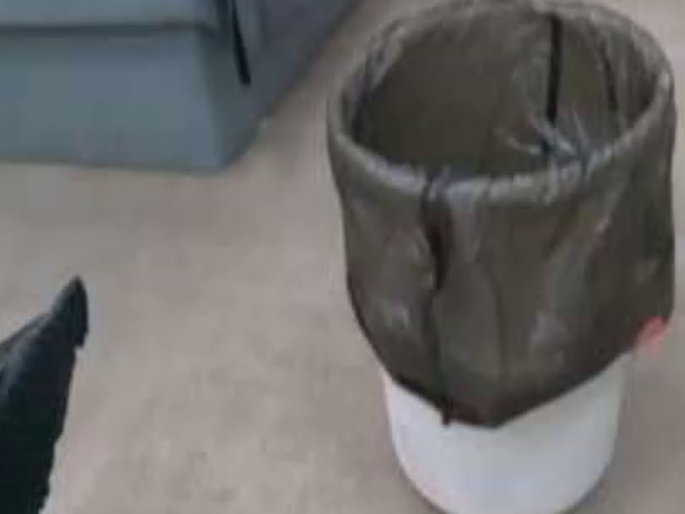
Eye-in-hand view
Q1. What's the additional depth of the point at (x=297, y=209) compared with the bin located at (x=505, y=250)?
A. 23.2 inches
B. 12.5 inches
A1. A. 23.2 inches

Q2. What's the additional depth of the point at (x=184, y=206) compared with the point at (x=155, y=449)?
A. 6.1 inches
B. 13.3 inches
C. 2.8 inches
D. 1.3 inches
A2. B. 13.3 inches

Q3. What's the additional depth of the point at (x=106, y=101) compared with the point at (x=219, y=300)?
A. 5.3 inches
B. 21.1 inches
C. 42.1 inches
D. 10.6 inches
A3. D. 10.6 inches

Q4. How much distance lies between the point at (x=574, y=476) and the bin located at (x=505, y=250), point to point?
A. 8.8 inches
B. 5.1 inches
C. 15.2 inches
A4. A. 8.8 inches

Q5. Straight-line distance, the point at (x=219, y=300) to the point at (x=165, y=54)?
A. 8.3 inches
B. 13.0 inches
C. 5.3 inches
D. 3.4 inches
A5. B. 13.0 inches

Q6. What's the length of the vector from the point at (x=184, y=206) to the point at (x=106, y=101)?
A. 4.4 inches
B. 26.6 inches
C. 8.0 inches
D. 14.6 inches
A6. C. 8.0 inches

Q7. Estimate how far the point at (x=155, y=449) lies from the point at (x=297, y=209) in the physical scene.
A. 28.9 inches
B. 14.2 inches
C. 58.8 inches
A7. B. 14.2 inches

Q8. The point at (x=165, y=54) — depth?
A. 22.4 inches
B. 45.4 inches
A8. B. 45.4 inches

